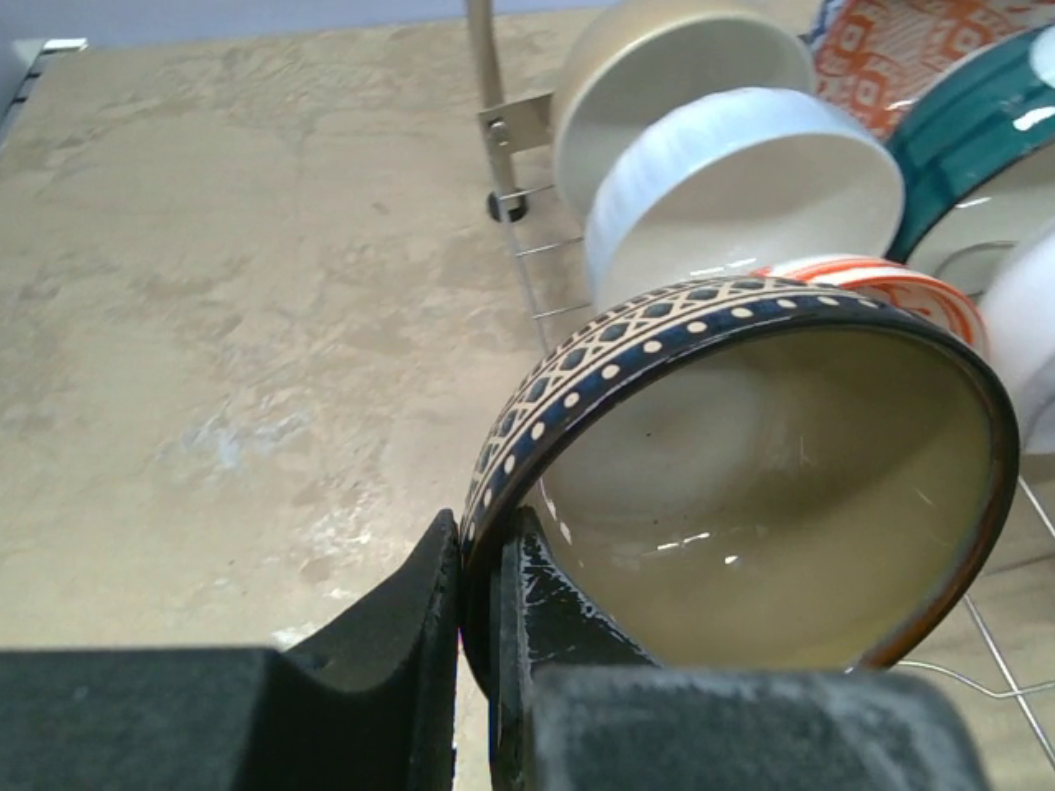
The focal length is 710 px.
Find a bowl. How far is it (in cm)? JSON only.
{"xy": [754, 185], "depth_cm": 22.9}
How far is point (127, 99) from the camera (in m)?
0.50
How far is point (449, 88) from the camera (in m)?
0.47
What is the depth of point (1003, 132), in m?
0.23
